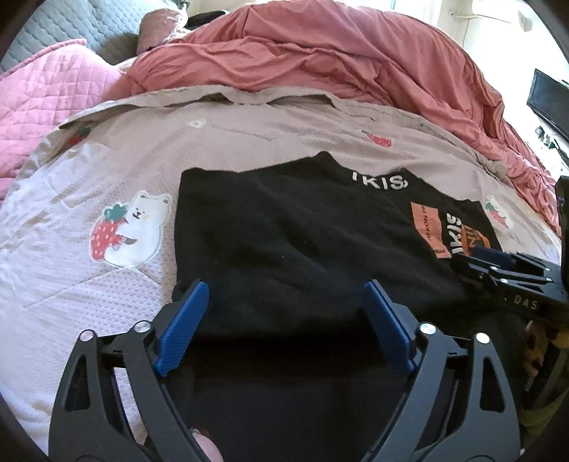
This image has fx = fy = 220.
- At what distance from the camera does the point at 444,93 appear?
- 0.461 metres
- In this picture, how far from the camera is the point at 125,286?
- 0.126 metres
- Where along the depth axis is the point at 348,177, counting from the camera?
- 0.240 metres
- From the camera, how far is the point at 215,49?
- 0.375 metres
